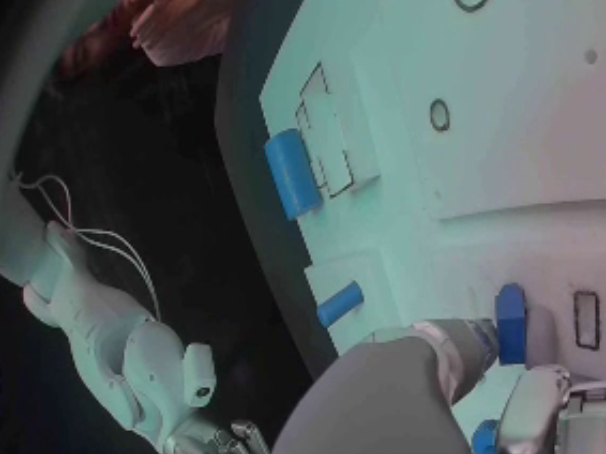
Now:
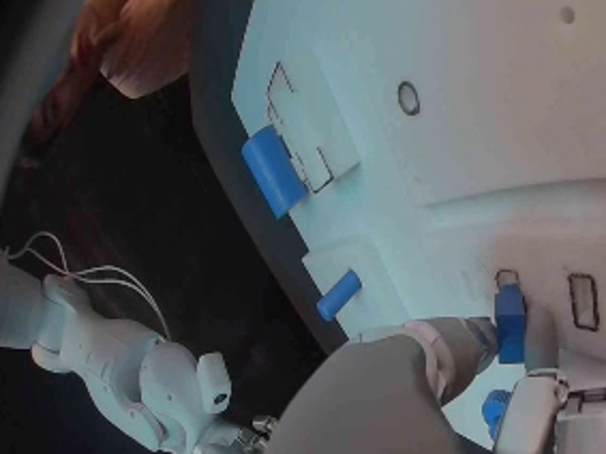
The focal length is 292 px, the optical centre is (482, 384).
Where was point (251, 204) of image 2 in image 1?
[259, 210]
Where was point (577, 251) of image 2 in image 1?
[583, 269]
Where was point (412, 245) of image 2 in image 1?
[420, 261]
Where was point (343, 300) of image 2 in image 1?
[343, 310]
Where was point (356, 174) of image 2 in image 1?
[374, 186]
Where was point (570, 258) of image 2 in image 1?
[576, 275]
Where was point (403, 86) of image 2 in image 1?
[436, 103]
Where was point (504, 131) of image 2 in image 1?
[525, 153]
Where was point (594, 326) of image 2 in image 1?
[595, 345]
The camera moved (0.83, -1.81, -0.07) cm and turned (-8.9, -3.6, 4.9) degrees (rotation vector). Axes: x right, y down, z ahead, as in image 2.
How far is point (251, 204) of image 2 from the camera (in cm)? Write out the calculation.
In image 1: (259, 210)
Lens distortion: too large to triangulate
Estimated depth ~ 31.7 cm
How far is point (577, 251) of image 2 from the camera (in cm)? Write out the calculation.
In image 1: (583, 269)
Lens distortion: too large to triangulate
Estimated depth ~ 10.2 cm
